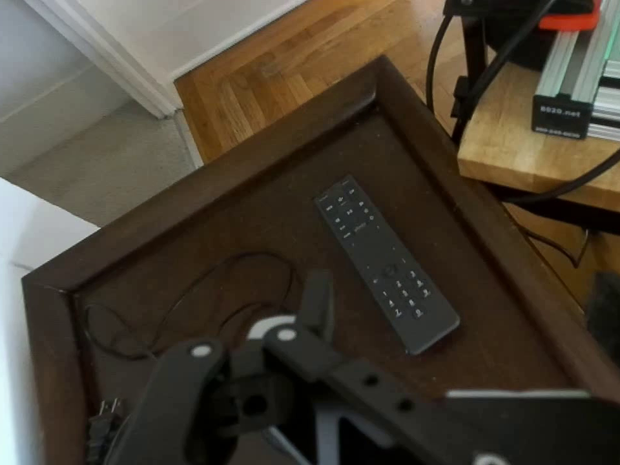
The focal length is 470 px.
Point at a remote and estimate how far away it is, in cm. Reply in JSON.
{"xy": [417, 309], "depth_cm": 36.5}
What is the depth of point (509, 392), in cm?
34.1
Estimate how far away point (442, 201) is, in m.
0.416
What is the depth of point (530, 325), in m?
0.354
